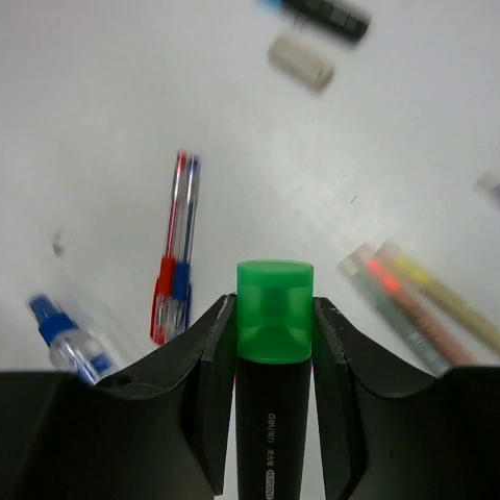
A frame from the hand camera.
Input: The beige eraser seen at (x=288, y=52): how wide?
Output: 25 mm
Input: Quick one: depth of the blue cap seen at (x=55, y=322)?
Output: 291 mm
